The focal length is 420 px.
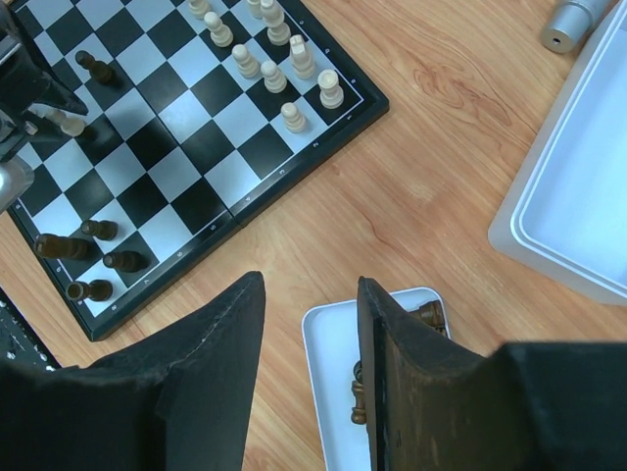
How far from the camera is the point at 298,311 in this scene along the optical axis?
313 mm

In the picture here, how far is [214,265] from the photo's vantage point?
0.325 m

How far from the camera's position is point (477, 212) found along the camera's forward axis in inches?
11.91

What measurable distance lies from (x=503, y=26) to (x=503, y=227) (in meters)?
0.165

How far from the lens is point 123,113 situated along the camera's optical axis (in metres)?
0.333

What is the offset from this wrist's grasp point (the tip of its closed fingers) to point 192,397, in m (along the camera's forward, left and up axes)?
(-0.078, 0.019, -0.010)

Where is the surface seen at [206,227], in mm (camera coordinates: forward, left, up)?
(313, 79, 6)

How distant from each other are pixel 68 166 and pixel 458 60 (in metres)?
0.315

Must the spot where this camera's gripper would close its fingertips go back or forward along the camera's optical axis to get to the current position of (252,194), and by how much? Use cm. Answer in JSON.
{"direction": "forward", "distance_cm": 16.2}

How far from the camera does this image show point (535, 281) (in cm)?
29.2

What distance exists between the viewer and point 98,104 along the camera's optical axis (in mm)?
337

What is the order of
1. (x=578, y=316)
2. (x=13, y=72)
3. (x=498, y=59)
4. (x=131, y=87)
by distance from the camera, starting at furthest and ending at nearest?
(x=131, y=87) > (x=498, y=59) > (x=578, y=316) > (x=13, y=72)

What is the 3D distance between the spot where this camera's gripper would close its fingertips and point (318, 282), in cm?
16.4

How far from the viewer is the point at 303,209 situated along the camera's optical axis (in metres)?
0.321

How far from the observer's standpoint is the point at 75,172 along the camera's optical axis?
333mm

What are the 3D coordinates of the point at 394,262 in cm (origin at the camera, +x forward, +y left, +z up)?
(30.7, -5.9, -2.0)

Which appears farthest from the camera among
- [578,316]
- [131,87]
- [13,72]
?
[131,87]

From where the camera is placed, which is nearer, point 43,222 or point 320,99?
point 320,99

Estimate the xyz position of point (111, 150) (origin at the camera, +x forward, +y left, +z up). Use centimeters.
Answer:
(33.1, 15.8, 6.6)

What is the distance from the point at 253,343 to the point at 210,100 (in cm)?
24.8

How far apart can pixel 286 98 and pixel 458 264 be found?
176 millimetres

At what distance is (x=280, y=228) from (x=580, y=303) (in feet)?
0.723

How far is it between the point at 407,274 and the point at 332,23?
207mm

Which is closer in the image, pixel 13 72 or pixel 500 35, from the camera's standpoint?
pixel 13 72

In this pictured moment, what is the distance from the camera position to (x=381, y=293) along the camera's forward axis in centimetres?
11.8

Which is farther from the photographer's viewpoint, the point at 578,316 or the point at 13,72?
the point at 578,316

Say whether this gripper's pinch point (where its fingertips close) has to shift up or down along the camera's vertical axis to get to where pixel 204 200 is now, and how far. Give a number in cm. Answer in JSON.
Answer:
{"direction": "up", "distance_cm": 4.3}
